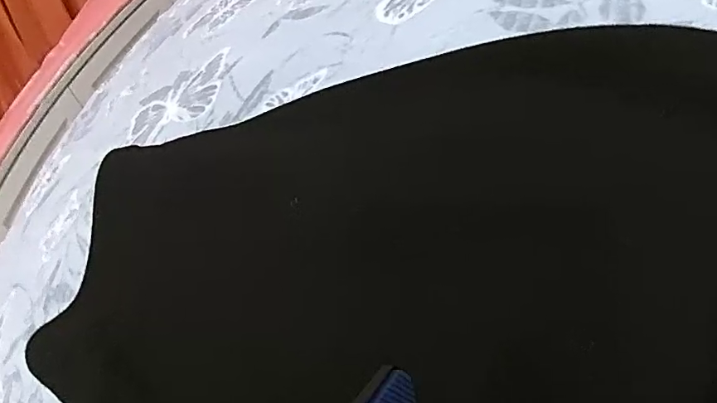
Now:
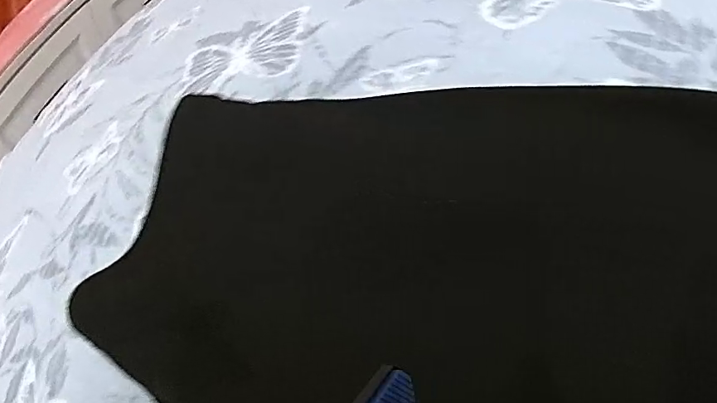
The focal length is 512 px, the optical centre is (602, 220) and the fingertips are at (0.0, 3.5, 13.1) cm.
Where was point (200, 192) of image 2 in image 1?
[126, 237]
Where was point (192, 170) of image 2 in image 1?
[119, 218]
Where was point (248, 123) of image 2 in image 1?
[159, 164]
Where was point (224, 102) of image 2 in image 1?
[140, 149]
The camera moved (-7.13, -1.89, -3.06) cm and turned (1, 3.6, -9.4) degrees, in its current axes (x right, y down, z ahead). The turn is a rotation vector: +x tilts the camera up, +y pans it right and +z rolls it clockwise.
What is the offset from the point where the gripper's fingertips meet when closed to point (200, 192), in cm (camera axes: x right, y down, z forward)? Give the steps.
In image 1: (126, 237)
Lens distortion: too large to triangulate
Depth by eye ≈ 21.4 cm
Right of the camera ≈ -21.8 cm
Down from the camera ≈ -1.5 cm
From the fingertips = (right, down, depth) − fingertips = (-21.8, -1.5, 21.4) − (0.0, 3.5, 13.1) = (-21.8, -5.0, 8.3) cm
Would the fingertips close on that exact spot? no
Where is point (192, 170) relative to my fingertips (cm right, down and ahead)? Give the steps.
In image 1: (119, 218)
Lens distortion: too large to triangulate
Depth by eye ≈ 21.5 cm
Right of the camera ≈ -22.7 cm
Down from the camera ≈ -2.8 cm
From the fingertips = (right, down, depth) − fingertips = (-22.7, -2.8, 21.5) − (0.0, 3.5, 13.1) = (-22.7, -6.3, 8.4) cm
Would the fingertips close on that exact spot? no
